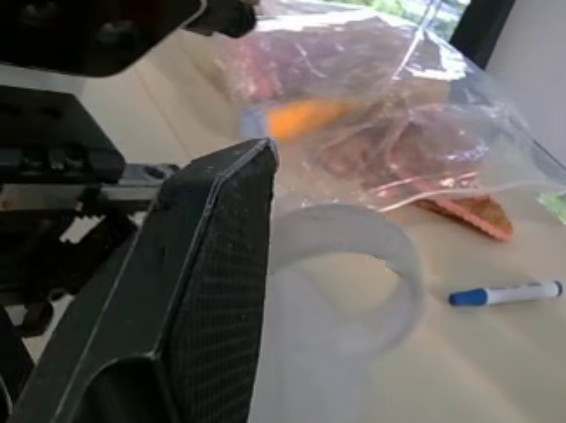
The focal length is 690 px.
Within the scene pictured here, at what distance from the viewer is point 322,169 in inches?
21.19

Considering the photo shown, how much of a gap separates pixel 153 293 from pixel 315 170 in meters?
0.47

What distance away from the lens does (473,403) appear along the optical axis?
0.39 metres

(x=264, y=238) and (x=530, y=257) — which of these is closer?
(x=264, y=238)

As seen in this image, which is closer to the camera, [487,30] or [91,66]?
[91,66]

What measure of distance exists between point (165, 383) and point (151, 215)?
0.065 feet

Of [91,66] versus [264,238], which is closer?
[264,238]

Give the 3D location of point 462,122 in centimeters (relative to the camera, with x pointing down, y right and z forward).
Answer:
(-7.7, 15.5, 57.9)

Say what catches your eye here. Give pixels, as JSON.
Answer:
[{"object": "plunger ring", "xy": [342, 283]}]

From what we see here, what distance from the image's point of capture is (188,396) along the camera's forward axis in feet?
0.23

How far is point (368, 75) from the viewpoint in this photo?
1.957 feet

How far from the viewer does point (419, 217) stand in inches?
22.09

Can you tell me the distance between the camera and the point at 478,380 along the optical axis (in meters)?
0.41

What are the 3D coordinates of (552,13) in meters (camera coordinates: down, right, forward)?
(-0.246, 0.334, 0.799)

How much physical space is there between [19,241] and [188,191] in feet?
0.34

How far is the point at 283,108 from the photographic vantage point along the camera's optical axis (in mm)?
569

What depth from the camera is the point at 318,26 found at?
0.65m

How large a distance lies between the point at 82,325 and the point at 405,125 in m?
0.52
